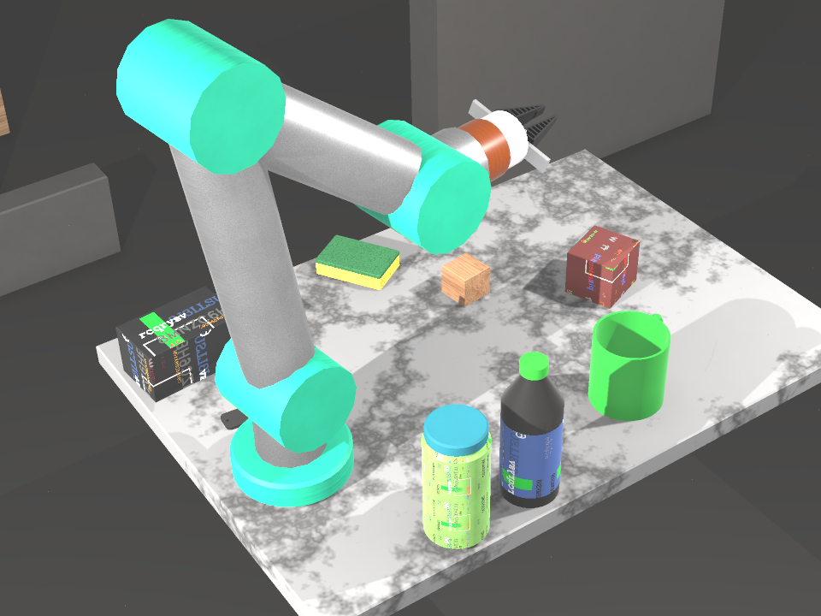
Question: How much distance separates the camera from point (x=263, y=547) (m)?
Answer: 1.52 m.

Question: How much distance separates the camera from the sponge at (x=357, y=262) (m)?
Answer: 1.88 m.

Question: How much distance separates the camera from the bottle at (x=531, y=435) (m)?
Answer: 1.49 m.

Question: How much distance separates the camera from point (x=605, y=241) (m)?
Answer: 1.83 m.

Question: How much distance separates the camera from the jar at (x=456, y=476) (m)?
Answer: 1.44 m.

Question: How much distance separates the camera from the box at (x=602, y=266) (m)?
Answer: 1.80 m.

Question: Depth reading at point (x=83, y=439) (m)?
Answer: 2.95 m.

